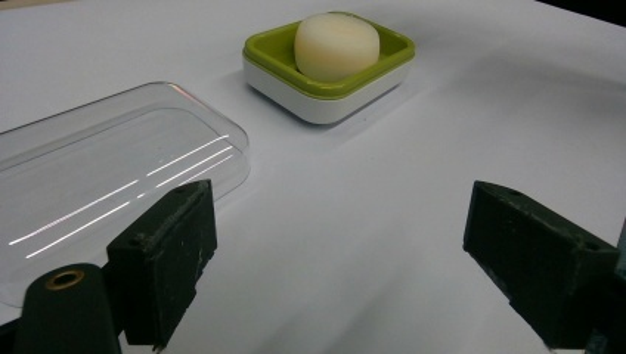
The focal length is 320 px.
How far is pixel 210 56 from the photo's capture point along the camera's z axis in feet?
0.950

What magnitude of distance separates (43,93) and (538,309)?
0.307 metres

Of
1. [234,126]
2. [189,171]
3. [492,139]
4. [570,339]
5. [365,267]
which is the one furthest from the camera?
[492,139]

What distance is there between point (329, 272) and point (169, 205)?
10.4 cm

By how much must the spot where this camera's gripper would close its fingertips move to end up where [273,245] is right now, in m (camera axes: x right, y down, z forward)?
(-0.030, 0.029, 0.055)

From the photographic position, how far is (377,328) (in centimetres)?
14.6

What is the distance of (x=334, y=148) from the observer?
8.86 inches

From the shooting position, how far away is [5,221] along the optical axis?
6.29 inches

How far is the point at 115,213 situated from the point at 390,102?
0.216m

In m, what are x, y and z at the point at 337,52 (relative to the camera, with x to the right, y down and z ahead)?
(0.018, -0.091, 0.233)

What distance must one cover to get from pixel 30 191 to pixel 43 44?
17.3cm

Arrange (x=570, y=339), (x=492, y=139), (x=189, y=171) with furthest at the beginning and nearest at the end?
(x=492, y=139)
(x=189, y=171)
(x=570, y=339)

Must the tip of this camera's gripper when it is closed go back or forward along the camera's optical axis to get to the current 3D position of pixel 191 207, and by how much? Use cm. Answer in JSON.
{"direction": "back", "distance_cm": 3.4}

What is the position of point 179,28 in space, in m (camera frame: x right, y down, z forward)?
(-0.135, -0.150, 0.320)

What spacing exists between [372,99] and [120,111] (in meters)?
0.194

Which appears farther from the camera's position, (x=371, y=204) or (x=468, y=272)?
(x=371, y=204)

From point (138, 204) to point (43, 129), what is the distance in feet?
0.313

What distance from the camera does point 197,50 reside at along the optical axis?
11.61 inches

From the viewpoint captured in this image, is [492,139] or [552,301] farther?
[492,139]

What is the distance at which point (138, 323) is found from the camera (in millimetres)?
65

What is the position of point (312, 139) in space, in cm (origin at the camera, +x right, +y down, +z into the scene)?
(-0.1, -2.7, 22.9)

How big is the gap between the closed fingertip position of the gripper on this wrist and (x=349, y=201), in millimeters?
82

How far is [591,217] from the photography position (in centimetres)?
20.8

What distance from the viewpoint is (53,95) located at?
0.230 meters

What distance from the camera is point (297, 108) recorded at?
22.8 cm

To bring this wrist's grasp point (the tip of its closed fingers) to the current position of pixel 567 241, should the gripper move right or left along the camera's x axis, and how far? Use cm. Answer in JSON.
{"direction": "right", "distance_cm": 4.3}

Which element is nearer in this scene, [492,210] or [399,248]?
[492,210]
